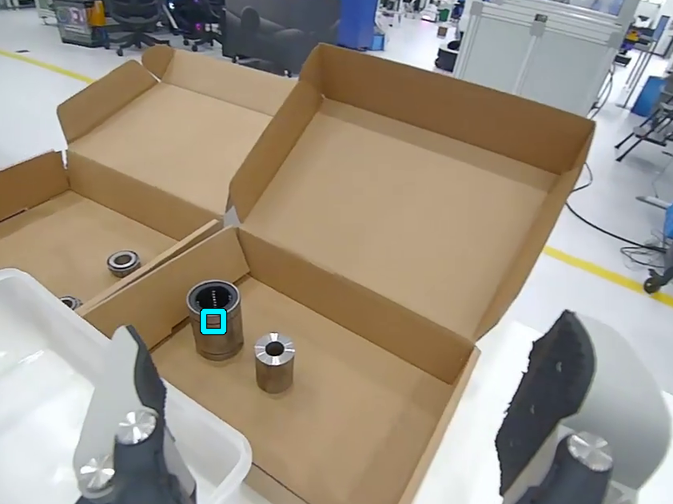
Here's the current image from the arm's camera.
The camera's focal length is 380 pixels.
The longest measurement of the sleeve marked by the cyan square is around 8.3 cm.
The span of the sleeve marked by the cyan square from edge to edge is 4.7 cm.
